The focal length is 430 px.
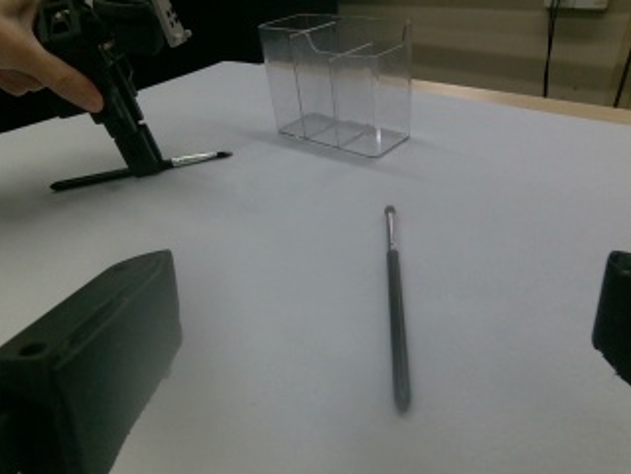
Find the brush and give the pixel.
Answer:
(196, 157)

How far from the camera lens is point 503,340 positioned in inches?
7.82

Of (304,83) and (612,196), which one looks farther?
(304,83)

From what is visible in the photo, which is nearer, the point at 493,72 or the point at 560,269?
the point at 560,269

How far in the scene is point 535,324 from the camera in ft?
0.666

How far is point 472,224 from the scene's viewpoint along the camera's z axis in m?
0.276

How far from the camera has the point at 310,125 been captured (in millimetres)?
395

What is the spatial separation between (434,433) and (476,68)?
1.570 m

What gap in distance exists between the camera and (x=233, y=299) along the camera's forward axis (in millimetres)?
247

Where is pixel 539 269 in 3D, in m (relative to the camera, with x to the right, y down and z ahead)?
(0.127, 0.018, 0.233)

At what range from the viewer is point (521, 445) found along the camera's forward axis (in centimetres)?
15.9

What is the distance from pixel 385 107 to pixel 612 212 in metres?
0.183

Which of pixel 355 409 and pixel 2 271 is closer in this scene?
pixel 355 409

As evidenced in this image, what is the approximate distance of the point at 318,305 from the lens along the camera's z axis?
0.234 metres

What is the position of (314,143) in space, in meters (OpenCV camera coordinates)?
(0.000, -0.088, 0.405)

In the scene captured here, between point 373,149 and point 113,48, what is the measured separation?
214 millimetres

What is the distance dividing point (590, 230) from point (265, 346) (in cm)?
21.0

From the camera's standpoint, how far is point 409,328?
0.213 metres
